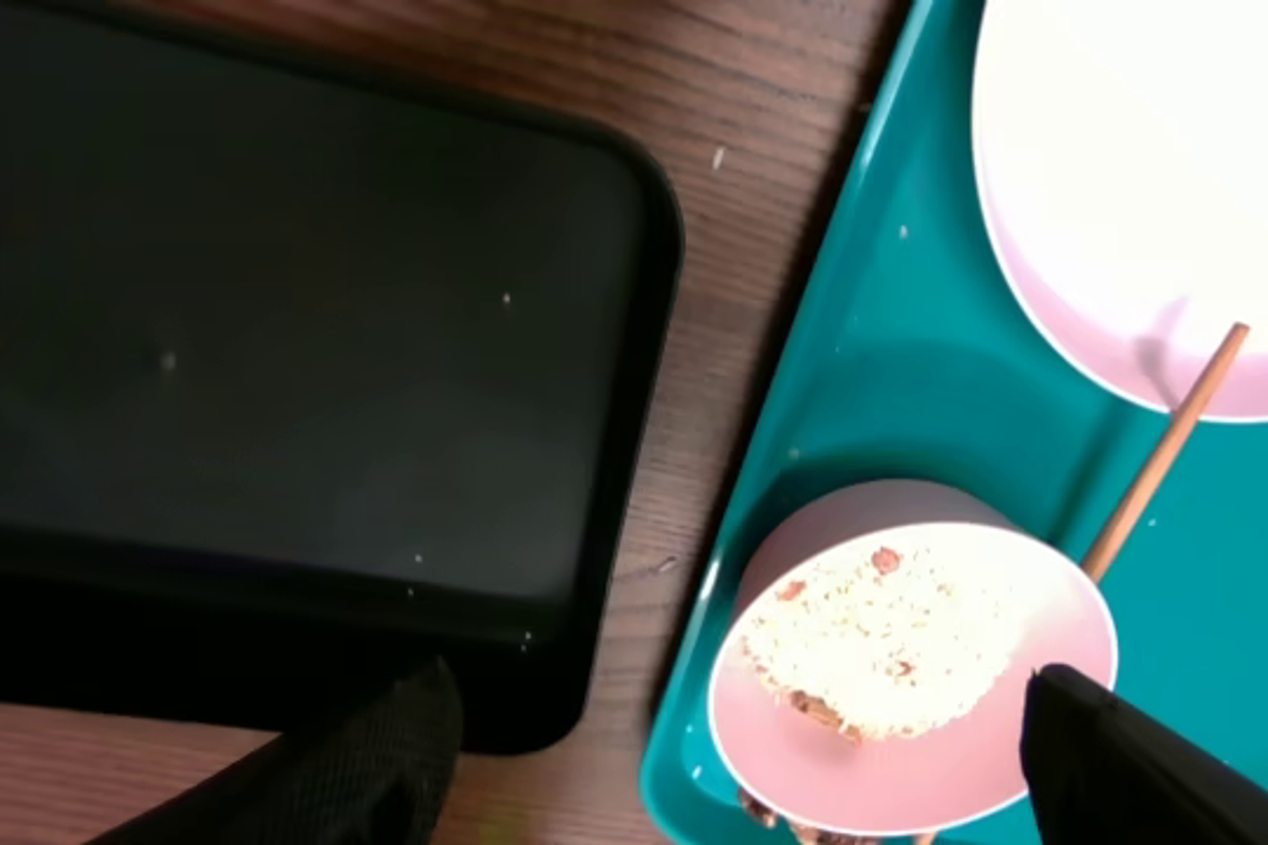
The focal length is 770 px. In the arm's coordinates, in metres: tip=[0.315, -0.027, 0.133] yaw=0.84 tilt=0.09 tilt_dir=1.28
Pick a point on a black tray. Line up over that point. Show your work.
Black tray: at (275, 353)
Spot straight below the gripper: (704, 345)
Error right in the picture ~ -0.120 m
Error up in the picture ~ 0.001 m
Picture right, in the arm's axes = (cos(yaw), sin(yaw)) = (cos(0.84), sin(0.84)) = (0.667, 0.745)
Picture up, in the arm's axes = (-sin(yaw), cos(yaw)) = (-0.745, 0.667)
Move = error right * picture right + error up * picture up = -0.120 * (0.667, 0.745) + 0.001 * (-0.745, 0.667) = (-0.081, -0.089) m
Goal = tip + move = (0.315, -0.027) + (-0.081, -0.089) = (0.234, -0.116) m
Distance to move = sqrt((-0.081)**2 + (-0.089)**2) = 0.120 m
Lined up before the move (within 0.02 m)? 0.120 >= 0.02, so no
